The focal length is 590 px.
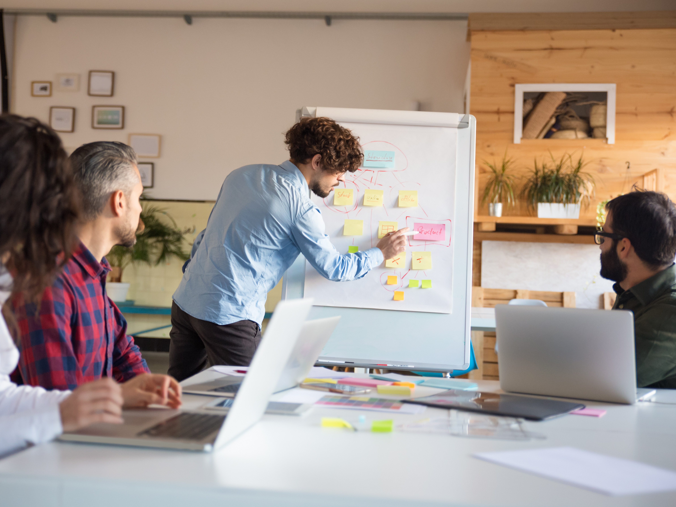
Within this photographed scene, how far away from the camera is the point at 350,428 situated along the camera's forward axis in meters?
1.05

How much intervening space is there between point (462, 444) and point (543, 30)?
13.0ft

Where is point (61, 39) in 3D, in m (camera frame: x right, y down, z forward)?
(-2.44, -1.89, 5.24)

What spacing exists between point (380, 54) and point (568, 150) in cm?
176

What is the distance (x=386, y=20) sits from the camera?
498 centimetres

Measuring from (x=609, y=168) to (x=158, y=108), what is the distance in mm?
3656

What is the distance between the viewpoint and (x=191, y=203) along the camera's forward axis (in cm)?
510

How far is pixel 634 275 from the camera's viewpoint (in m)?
1.81

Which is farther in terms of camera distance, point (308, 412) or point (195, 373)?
point (195, 373)

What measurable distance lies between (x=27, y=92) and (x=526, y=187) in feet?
14.2

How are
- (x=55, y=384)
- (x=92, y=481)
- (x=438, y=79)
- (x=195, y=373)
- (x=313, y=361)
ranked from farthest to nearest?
(x=438, y=79), (x=195, y=373), (x=313, y=361), (x=55, y=384), (x=92, y=481)

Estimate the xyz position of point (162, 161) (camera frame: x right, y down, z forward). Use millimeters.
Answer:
(-1519, -797, 5150)

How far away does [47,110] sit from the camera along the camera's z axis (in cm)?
526

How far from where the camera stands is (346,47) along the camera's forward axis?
502 cm

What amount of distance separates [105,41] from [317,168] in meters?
3.84

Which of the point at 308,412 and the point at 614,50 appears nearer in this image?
the point at 308,412

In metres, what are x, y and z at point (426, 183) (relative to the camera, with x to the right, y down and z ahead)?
(0.36, -0.28, 2.40)

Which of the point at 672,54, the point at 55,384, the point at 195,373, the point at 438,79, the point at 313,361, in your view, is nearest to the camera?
the point at 55,384

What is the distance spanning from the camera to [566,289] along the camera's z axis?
4405mm

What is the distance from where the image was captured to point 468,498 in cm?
72

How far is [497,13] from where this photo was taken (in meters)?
4.41

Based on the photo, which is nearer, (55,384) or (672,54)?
(55,384)

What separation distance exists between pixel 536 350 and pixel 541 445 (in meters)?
0.46
